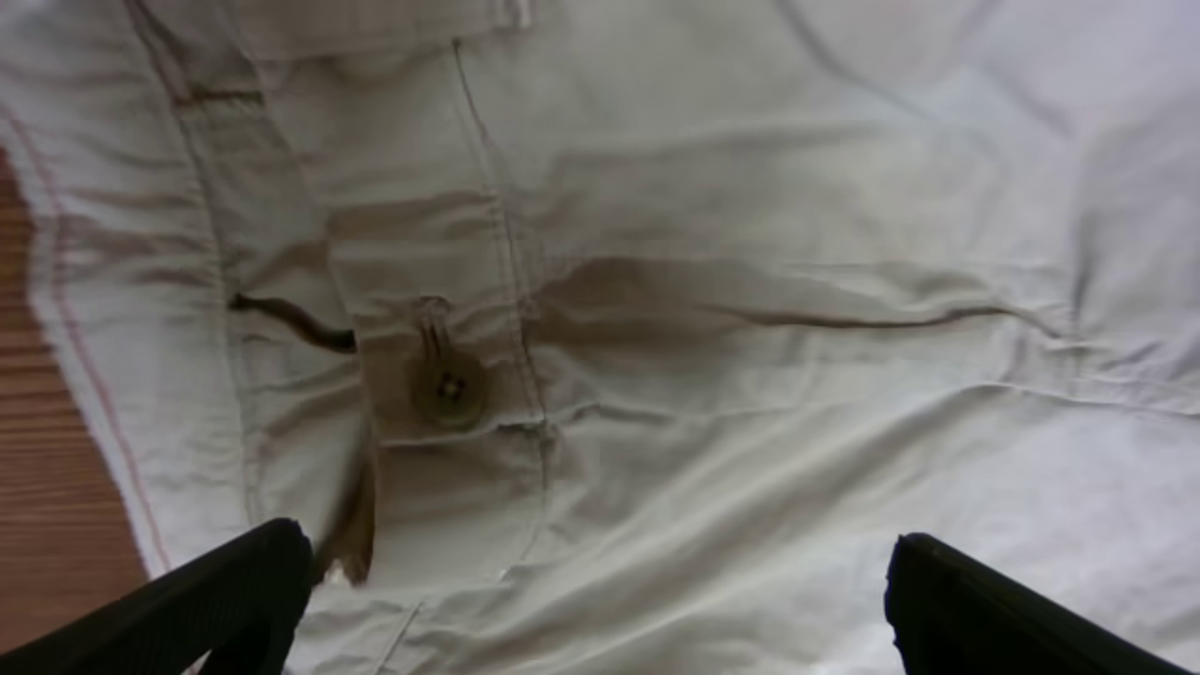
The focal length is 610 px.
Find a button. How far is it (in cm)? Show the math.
Location: (452, 375)
Edges: (423, 362), (482, 367)
Apparent size = √((482 - 423)² + (367 - 362)²) = 59 px
Real size ≈ 1.6 cm
Depth = focal length · real size / apparent size = 610 · 1.6 / 59 = 16.5 cm
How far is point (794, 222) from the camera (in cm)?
15.7
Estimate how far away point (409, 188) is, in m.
0.140
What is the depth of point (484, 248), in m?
0.151
